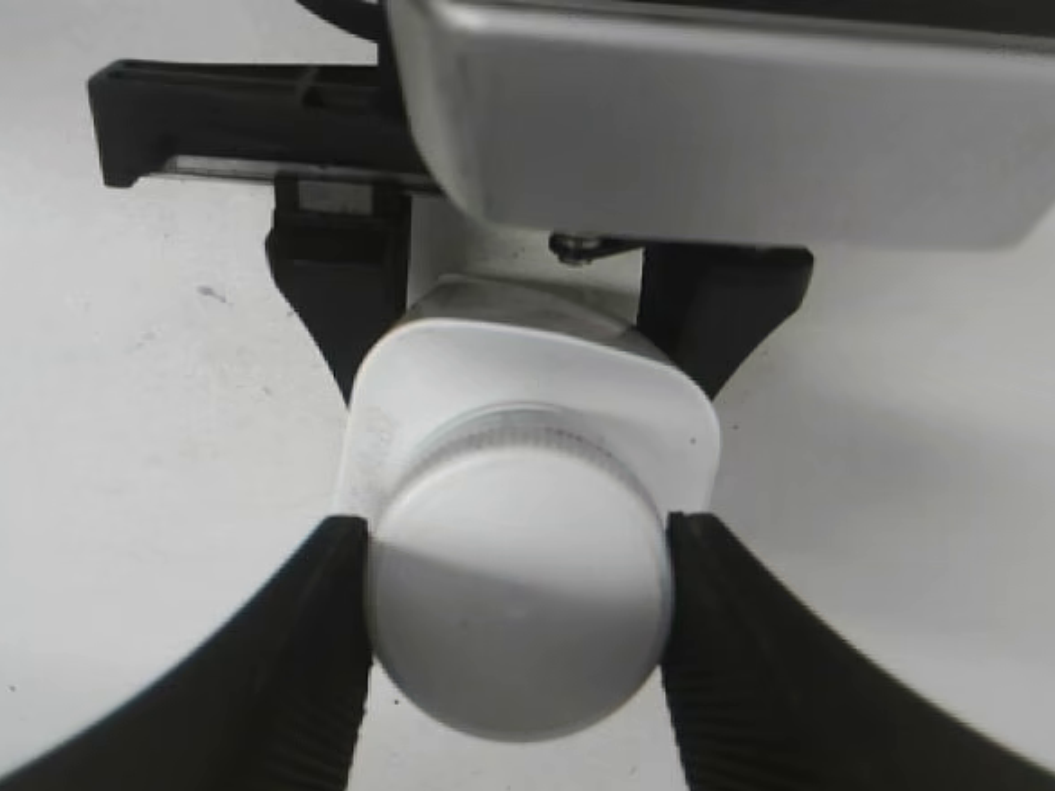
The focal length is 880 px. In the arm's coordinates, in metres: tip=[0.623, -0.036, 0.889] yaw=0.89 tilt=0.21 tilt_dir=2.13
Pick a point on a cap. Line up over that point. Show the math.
Cap: pixel (520, 604)
Going straight down, the gripper lands at: (520, 585)
Gap right in the picture ≈ -0.001 m
Gap up in the picture ≈ 0.004 m
Picture right, in the arm's axes = (cos(yaw), sin(yaw)) = (cos(0.89), sin(0.89)) = (0.629, 0.777)
Picture up, in the arm's axes = (-sin(yaw), cos(yaw)) = (-0.777, 0.629)
Move = gap right × picture right + gap up × picture up = -0.001 × (0.629, 0.777) + 0.004 × (-0.777, 0.629) = (-0.004, 0.002) m
Target = tip + move = (0.623, -0.036) + (-0.004, 0.002) = (0.619, -0.034) m
Length of the move = √((-0.004)² + 0.002²) = 0.004 m
Lined up before the move (within 0.02 m)? 0.004 < 0.02, so yes
